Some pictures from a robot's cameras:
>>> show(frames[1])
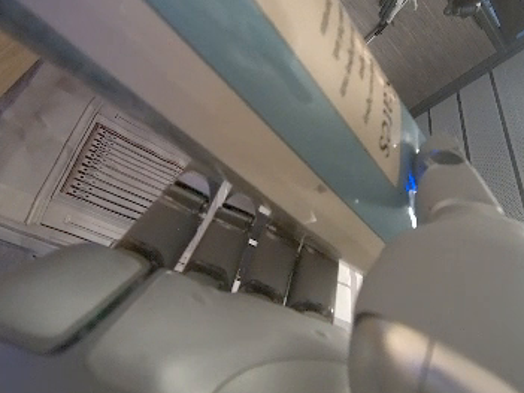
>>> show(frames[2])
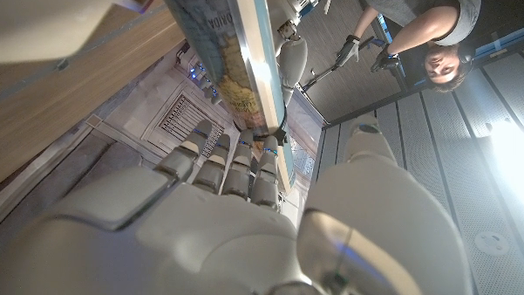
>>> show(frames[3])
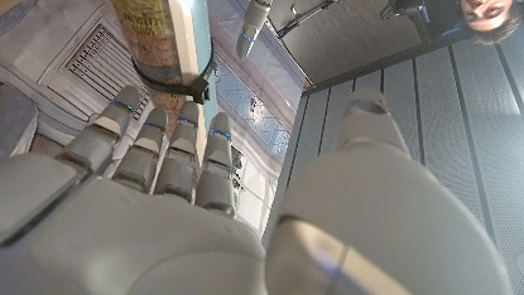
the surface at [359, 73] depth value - 2.19 m
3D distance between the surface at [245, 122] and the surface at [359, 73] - 1.54 m
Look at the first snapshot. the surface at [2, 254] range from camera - 0.53 m
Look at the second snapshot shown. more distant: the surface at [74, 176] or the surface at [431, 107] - the surface at [431, 107]
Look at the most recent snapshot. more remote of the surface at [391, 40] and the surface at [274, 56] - the surface at [391, 40]
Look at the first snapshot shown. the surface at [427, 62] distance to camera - 1.92 m
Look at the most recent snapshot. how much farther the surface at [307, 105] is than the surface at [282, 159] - 1.20 m
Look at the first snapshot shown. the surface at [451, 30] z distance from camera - 1.77 m
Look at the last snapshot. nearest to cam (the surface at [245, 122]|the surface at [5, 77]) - the surface at [5, 77]
